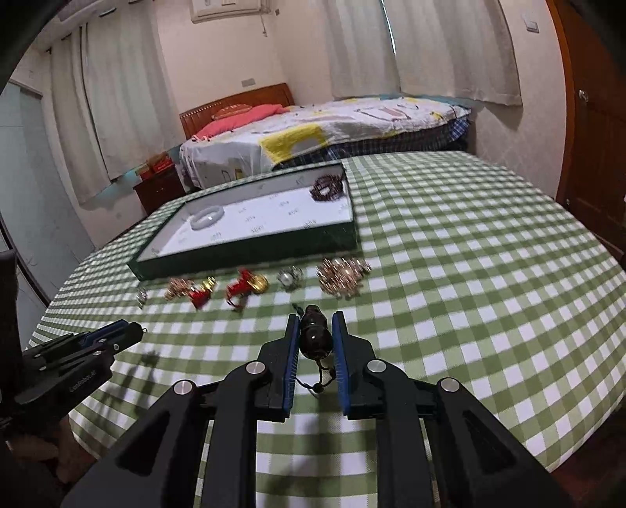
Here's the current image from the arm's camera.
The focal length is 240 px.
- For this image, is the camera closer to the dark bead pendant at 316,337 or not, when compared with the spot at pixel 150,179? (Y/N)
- Y
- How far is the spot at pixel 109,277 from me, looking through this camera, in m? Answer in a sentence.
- Looking through the camera, the spot at pixel 109,277 is about 0.35 meters away.
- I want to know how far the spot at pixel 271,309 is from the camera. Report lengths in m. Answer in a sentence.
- In camera coordinates, the spot at pixel 271,309 has a depth of 0.21 meters.
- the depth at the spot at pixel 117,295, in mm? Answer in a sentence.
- Seen from the camera, the spot at pixel 117,295 lies at a depth of 290 millimeters.
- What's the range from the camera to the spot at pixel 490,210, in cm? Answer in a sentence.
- The camera is separated from the spot at pixel 490,210 by 26 centimeters.
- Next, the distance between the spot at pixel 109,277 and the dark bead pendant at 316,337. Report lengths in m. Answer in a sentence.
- Going straight from the spot at pixel 109,277 to the dark bead pendant at 316,337 covers 0.48 meters.
